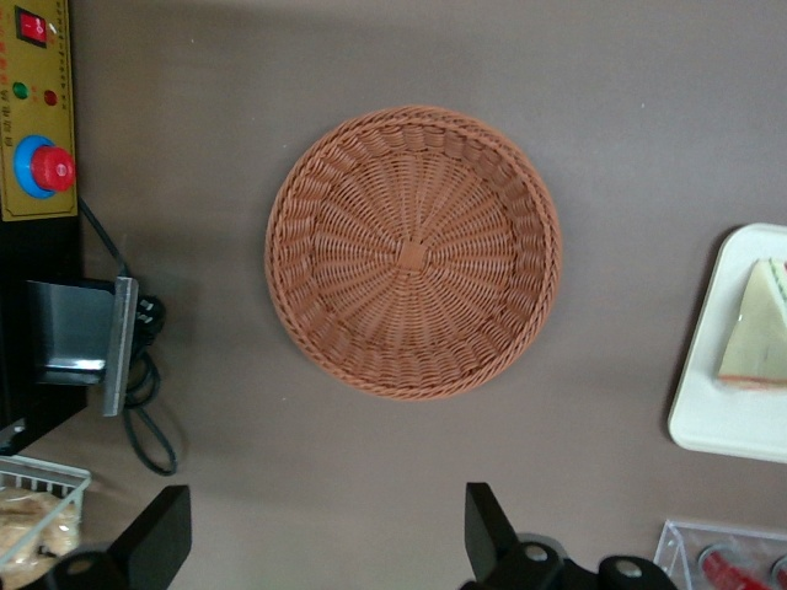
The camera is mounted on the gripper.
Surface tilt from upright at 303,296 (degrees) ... 37 degrees
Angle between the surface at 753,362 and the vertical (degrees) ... 71 degrees
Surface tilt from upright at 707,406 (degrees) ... 89 degrees
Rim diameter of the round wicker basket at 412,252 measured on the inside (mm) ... 276 mm
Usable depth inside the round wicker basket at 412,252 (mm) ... 44 mm
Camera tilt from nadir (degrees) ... 13 degrees
